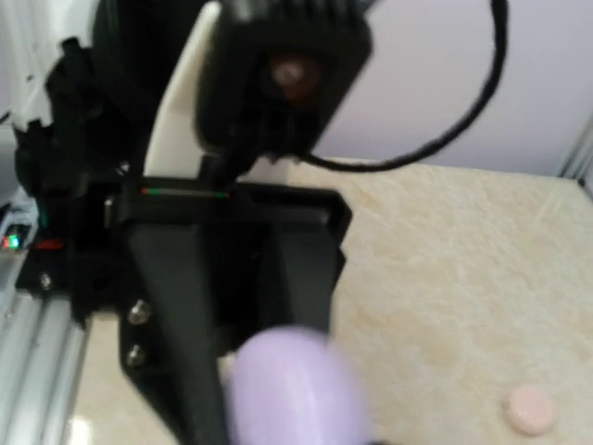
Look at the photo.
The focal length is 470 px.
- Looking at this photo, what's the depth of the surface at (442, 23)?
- It's 600mm away.
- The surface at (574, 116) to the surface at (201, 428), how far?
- The distance is about 825mm.
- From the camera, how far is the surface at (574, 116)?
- Approximately 719mm.
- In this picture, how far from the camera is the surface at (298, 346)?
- It's roughly 107mm from the lens.
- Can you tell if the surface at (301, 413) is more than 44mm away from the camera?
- yes
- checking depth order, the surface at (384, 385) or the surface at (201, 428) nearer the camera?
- Closer: the surface at (201, 428)
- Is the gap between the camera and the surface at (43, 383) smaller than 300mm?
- no
